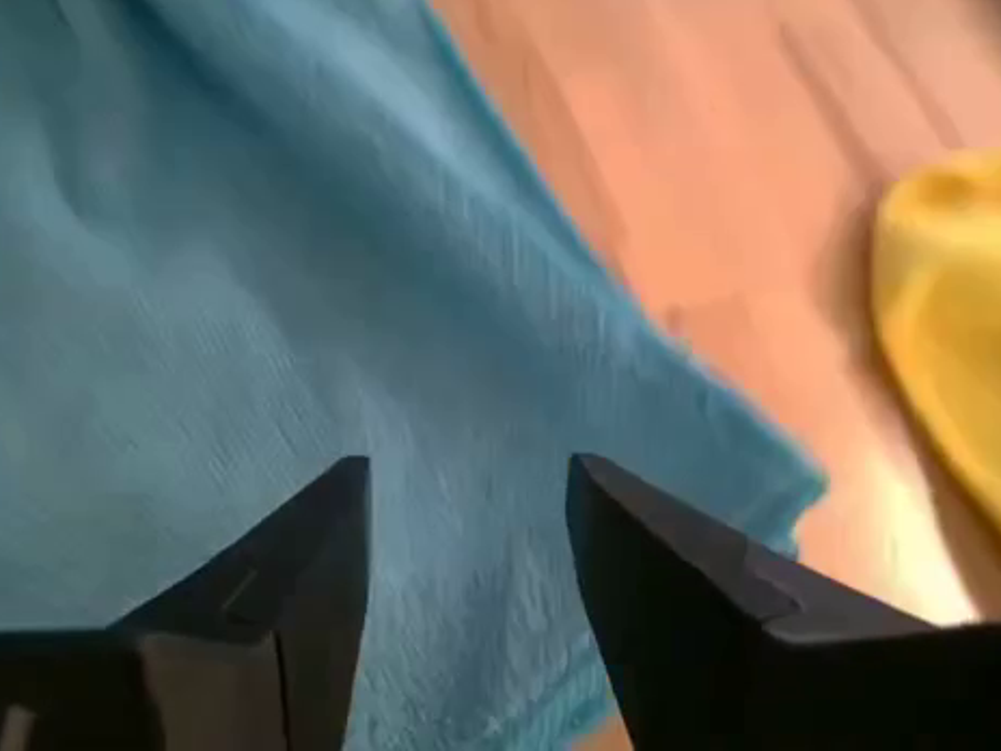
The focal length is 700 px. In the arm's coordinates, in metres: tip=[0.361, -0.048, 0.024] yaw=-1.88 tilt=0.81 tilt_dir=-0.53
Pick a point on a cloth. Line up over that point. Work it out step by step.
Cloth: at (147, 253)
Going straight down, the gripper lands at: (424, 524)
Gap right in the picture ≈ -0.060 m
Gap up in the picture ≈ 0.053 m
Picture right, in the arm's axes = (cos(yaw), sin(yaw)) = (cos(-1.88), sin(-1.88)) = (-0.304, -0.953)
Picture up, in the arm's axes = (-sin(yaw), cos(yaw)) = (0.953, -0.304)
Move = gap right · picture right + gap up · picture up = -0.060 · (-0.304, -0.953) + 0.053 · (0.953, -0.304) = (0.069, 0.041) m
Target = tip + move = (0.361, -0.048) + (0.069, 0.041) = (0.430, -0.007) m
Length of the move = √(0.069² + 0.041²) = 0.080 m
Lined up before moving (within 0.02 m)? 0.080 ≥ 0.02, so no
